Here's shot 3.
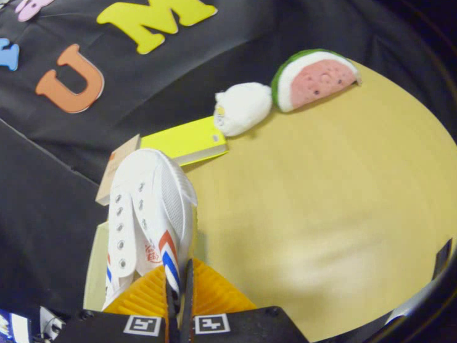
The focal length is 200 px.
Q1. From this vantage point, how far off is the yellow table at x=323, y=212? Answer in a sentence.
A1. Its depth is about 27 centimetres.

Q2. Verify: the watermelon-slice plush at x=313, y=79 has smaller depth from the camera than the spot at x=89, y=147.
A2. yes

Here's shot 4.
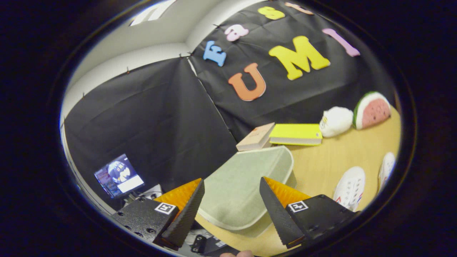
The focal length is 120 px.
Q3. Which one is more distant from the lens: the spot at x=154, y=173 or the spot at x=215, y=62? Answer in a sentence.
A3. It's the spot at x=215, y=62.

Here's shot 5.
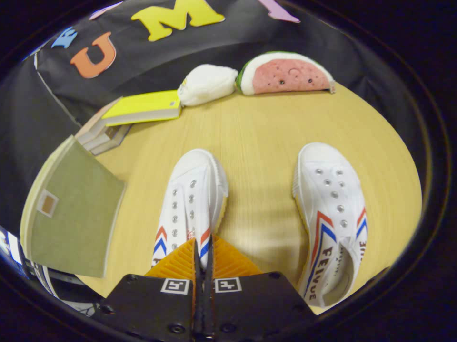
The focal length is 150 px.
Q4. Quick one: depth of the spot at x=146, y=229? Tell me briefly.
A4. Roughly 19 centimetres.

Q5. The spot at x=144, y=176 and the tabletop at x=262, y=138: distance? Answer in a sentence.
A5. They're about 23 centimetres apart.

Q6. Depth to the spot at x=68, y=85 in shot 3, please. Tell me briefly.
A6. Approximately 49 centimetres.

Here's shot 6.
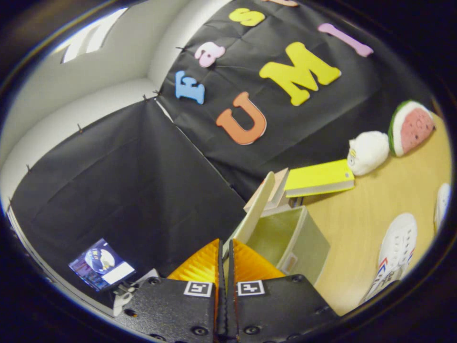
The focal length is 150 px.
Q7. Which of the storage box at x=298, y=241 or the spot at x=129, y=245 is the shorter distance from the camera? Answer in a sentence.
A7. The storage box at x=298, y=241 sits closer.

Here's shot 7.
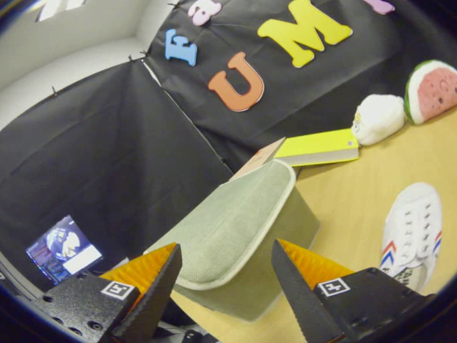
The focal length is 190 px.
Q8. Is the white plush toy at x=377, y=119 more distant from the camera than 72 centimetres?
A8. no

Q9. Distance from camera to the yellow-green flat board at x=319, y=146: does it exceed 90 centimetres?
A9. no

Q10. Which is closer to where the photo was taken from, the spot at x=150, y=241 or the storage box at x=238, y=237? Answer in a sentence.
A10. Pretty sure it's the storage box at x=238, y=237.

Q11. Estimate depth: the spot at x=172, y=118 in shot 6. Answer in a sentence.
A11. It's 123 centimetres away.

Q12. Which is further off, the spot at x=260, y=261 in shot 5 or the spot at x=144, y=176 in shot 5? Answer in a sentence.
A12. The more distant is the spot at x=144, y=176 in shot 5.

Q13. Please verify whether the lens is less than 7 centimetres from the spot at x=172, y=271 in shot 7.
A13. no

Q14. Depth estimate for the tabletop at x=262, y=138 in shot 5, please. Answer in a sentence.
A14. The depth is 26 centimetres.

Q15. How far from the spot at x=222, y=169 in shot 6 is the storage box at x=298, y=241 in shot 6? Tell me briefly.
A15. Approximately 99 centimetres.

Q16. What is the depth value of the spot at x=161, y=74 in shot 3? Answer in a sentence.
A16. The camera is 56 centimetres from the spot at x=161, y=74 in shot 3.

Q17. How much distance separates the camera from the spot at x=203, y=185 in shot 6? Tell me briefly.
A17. 111 centimetres or so.

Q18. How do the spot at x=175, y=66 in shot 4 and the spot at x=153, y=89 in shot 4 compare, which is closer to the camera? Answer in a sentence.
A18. The spot at x=153, y=89 in shot 4 is the nearer one.

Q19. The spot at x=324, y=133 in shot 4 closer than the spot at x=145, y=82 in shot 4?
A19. yes

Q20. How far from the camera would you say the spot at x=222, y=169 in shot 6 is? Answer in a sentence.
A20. I'd say 117 centimetres.

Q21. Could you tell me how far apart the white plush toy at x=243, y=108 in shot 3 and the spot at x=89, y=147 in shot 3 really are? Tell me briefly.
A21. Estimated: 70 centimetres.

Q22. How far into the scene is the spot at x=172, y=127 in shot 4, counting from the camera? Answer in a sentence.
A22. The spot at x=172, y=127 in shot 4 sits about 95 centimetres away.

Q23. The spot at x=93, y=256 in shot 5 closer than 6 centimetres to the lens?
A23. no

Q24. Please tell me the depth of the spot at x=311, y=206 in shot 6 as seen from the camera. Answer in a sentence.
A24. I'd estimate 49 centimetres.

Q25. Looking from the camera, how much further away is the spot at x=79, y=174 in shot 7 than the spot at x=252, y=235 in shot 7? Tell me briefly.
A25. 65 centimetres, approximately.

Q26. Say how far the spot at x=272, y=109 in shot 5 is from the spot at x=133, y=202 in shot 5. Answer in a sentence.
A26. It's about 35 centimetres.

